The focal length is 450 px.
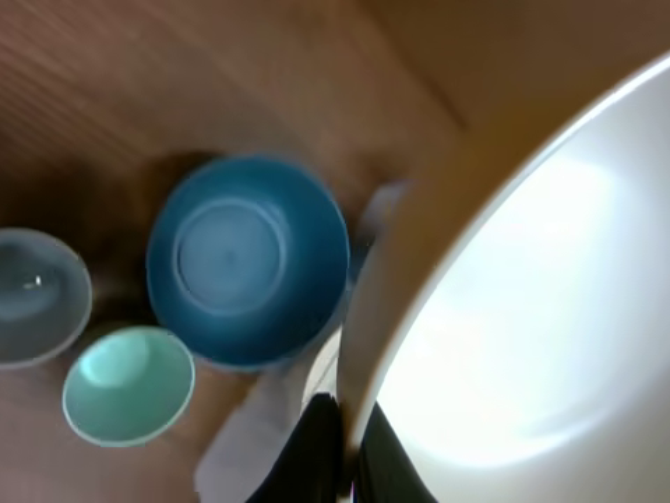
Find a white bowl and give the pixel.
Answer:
[568, 280]

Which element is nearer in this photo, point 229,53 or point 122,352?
point 122,352

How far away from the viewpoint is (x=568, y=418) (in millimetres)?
164

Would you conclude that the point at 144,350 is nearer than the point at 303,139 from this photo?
Yes

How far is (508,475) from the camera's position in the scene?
0.507 feet

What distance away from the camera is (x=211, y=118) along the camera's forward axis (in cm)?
39.2

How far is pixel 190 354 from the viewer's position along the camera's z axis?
31.2 cm

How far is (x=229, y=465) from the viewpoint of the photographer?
1.379 ft

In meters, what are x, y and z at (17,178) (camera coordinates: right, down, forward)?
(-0.222, -0.051, 0.322)

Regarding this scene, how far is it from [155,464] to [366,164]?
345 mm

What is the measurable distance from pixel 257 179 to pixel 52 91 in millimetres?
162

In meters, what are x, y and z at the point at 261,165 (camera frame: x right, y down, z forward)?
(-0.062, -0.073, 0.390)

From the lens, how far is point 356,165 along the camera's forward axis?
1.567ft

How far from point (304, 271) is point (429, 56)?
0.278m

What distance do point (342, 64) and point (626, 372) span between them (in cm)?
39.1

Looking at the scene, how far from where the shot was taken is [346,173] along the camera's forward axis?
47.2cm

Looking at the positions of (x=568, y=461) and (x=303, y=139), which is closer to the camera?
(x=568, y=461)

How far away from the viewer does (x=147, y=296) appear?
373mm
